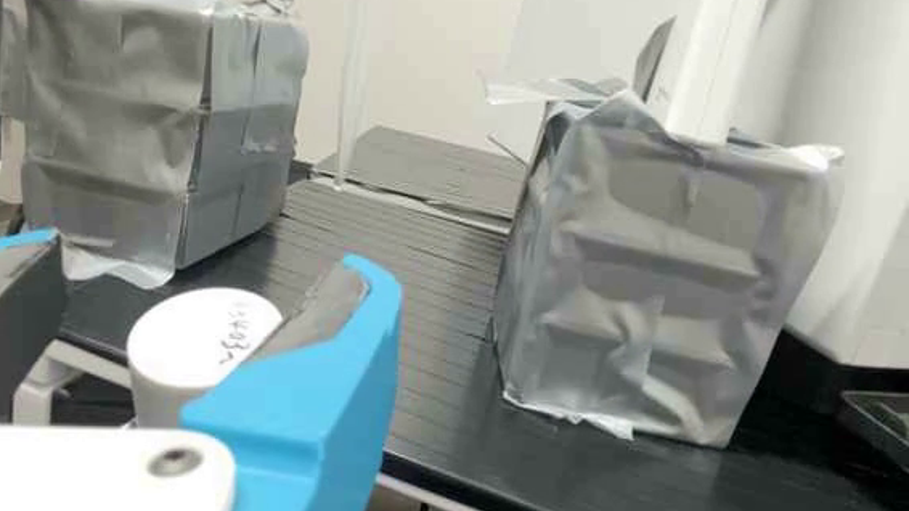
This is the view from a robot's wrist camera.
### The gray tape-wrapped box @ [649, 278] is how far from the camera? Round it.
roughly 26 cm

